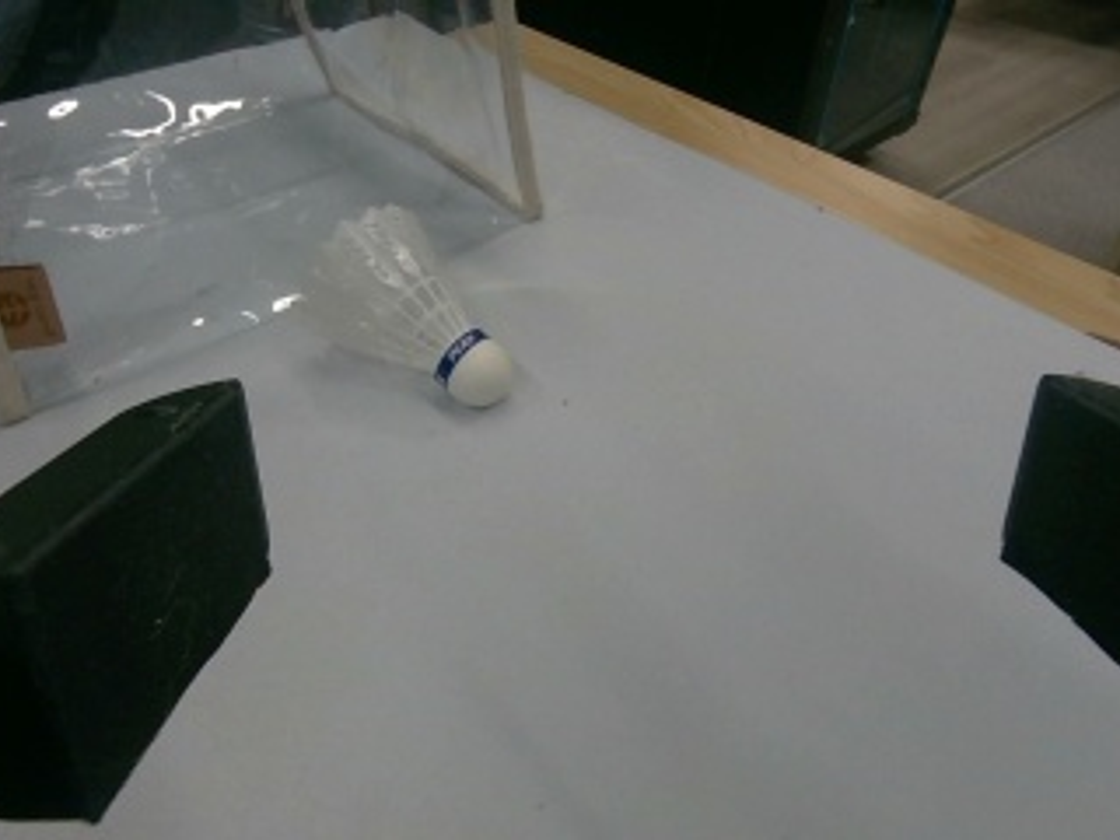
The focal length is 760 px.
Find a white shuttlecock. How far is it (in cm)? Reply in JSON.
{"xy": [411, 313], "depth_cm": 27.8}
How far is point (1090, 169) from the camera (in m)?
1.94
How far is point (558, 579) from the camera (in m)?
0.24
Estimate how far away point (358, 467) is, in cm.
26.8
